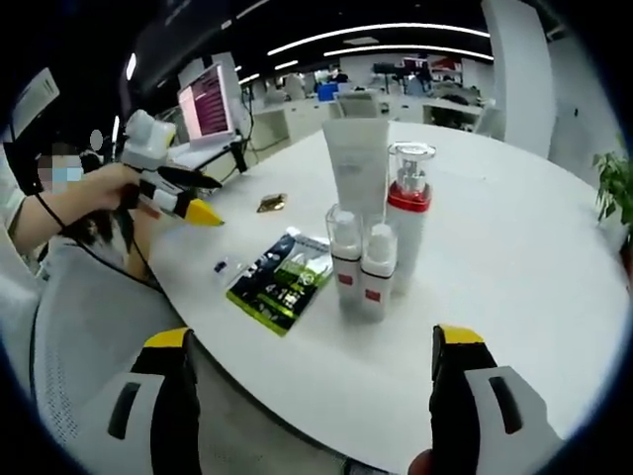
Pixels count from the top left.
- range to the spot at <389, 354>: 182 mm
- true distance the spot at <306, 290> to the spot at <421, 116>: 2343 mm
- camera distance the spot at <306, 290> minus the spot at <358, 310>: 35 mm
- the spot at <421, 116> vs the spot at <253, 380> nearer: the spot at <253, 380>
